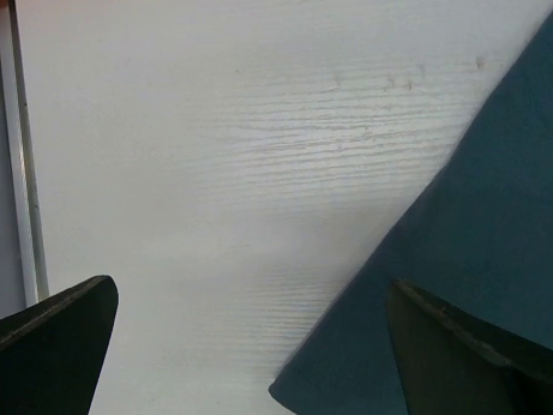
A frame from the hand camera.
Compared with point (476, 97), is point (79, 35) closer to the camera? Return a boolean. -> False
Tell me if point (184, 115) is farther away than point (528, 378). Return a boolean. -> True
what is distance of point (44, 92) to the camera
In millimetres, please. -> 304
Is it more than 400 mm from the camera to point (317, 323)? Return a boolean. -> False
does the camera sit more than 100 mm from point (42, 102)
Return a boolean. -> True
